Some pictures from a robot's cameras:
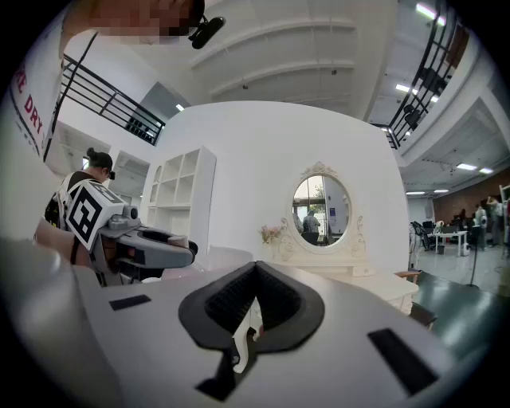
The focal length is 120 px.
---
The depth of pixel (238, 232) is 107.7 cm.
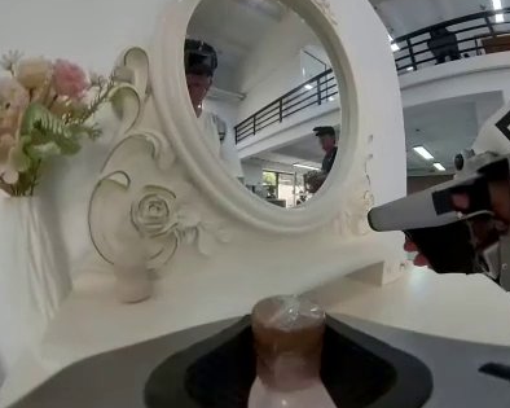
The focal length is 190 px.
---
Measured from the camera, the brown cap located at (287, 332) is 6.9 cm away.
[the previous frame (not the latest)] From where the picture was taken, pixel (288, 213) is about 93.2 cm away.
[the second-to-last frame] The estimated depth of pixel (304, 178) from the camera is 93.8 cm.
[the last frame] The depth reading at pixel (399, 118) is 77.3 cm.
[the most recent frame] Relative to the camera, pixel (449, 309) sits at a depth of 23.6 cm.
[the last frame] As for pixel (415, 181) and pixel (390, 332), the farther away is pixel (415, 181).
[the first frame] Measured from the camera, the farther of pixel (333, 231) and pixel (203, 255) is pixel (203, 255).
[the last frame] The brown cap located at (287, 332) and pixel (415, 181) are 569.8 cm apart.
